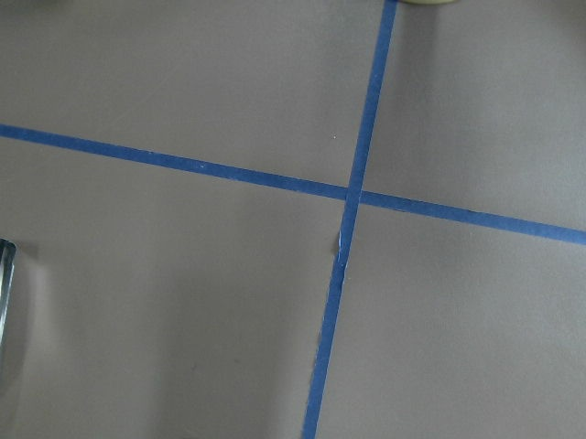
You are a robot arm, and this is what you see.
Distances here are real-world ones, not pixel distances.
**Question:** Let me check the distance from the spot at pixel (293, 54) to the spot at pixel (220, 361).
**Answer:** 24 cm

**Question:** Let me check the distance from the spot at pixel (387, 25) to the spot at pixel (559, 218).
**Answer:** 20 cm

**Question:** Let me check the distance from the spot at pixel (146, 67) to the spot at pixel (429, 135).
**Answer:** 23 cm

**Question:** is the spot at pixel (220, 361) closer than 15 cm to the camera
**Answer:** no

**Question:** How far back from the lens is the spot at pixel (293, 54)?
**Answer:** 33 cm

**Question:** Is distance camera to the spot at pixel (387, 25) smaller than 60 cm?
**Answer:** yes

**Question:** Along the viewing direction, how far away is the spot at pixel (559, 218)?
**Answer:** 31 cm

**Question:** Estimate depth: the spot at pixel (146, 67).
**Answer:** 34 cm

